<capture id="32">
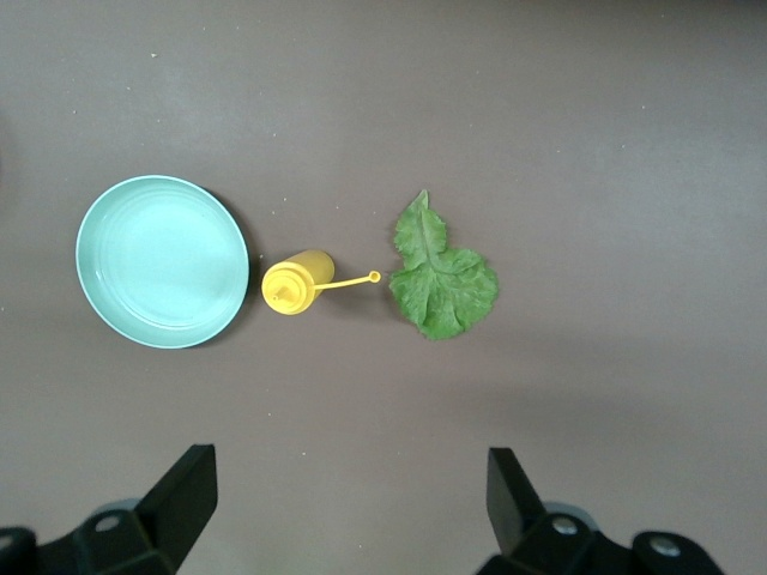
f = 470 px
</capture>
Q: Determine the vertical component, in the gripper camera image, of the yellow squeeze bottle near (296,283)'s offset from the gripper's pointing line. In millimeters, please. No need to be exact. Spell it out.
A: Thirty-eight millimetres up.
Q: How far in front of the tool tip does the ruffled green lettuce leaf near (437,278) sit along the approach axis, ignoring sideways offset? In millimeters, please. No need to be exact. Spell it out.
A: Three hundred seventy-four millimetres.
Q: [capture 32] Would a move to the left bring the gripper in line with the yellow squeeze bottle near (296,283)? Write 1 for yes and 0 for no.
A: 1
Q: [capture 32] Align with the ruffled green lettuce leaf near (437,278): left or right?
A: Right.
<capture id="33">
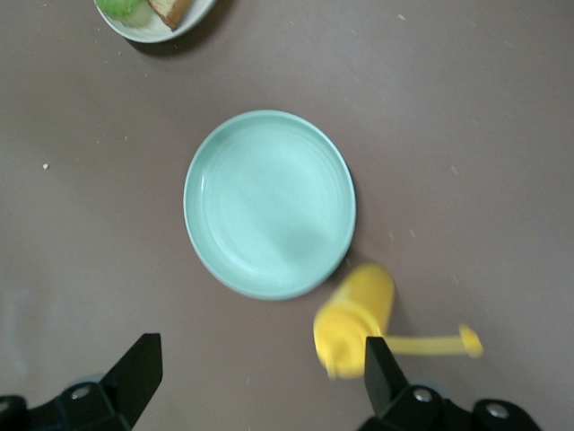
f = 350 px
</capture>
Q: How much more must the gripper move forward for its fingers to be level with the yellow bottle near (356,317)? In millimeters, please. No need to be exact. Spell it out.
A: Sixty-four millimetres.
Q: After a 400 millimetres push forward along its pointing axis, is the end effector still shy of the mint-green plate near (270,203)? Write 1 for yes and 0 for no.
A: 0
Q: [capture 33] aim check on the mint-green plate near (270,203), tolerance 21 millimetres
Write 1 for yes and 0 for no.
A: 0
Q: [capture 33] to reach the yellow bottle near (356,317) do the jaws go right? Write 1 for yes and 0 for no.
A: 1
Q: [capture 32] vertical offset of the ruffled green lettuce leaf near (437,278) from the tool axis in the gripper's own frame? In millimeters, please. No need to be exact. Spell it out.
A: Twenty-nine millimetres up.
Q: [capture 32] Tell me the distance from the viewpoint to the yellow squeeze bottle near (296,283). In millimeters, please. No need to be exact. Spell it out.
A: Three hundred ninety-five millimetres.
